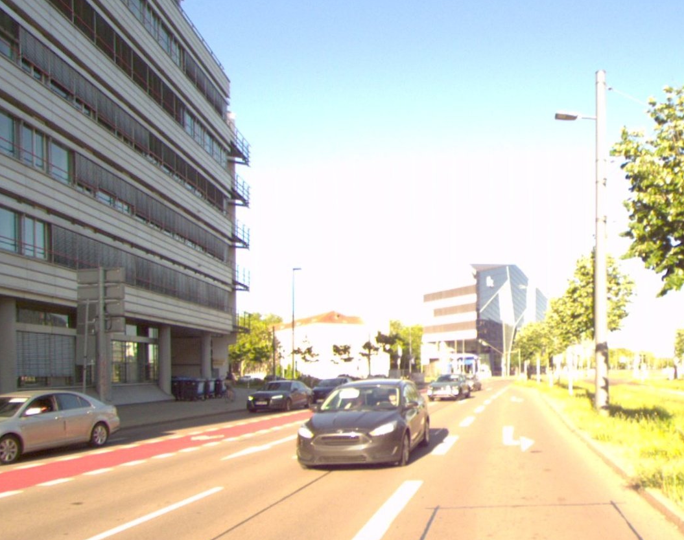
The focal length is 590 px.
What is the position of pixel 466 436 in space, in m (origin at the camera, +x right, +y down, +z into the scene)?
(3.17, 4.16, 14.30)

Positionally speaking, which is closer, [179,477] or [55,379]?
[179,477]

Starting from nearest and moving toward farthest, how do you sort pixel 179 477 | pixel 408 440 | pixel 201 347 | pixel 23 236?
1. pixel 408 440
2. pixel 179 477
3. pixel 23 236
4. pixel 201 347

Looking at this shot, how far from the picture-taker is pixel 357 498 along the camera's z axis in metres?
7.82

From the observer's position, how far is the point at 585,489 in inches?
282

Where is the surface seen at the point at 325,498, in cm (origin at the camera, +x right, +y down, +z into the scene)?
(-20, 311, 798)

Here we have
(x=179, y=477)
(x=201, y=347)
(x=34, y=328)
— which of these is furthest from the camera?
(x=201, y=347)

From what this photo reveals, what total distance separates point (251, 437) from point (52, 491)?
24.0 feet

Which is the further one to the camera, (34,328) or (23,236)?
(34,328)

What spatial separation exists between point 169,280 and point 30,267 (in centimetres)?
1095

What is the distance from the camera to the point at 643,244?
8162mm

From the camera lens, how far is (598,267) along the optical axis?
15.0 meters

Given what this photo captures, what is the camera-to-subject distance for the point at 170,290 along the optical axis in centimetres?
3536

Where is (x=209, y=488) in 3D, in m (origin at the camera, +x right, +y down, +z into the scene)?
(-1.95, 3.41, 9.56)

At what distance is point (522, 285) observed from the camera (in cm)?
7239

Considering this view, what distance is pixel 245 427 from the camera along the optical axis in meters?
20.9

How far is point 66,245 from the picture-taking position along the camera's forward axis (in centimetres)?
2689

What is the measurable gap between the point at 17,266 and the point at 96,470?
13399 mm

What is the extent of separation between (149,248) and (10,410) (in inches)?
732

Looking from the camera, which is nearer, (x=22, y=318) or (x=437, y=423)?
(x=437, y=423)

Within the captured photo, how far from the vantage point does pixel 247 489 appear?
9241 mm

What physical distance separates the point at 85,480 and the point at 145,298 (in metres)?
21.8

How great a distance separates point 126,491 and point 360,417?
3.74 meters
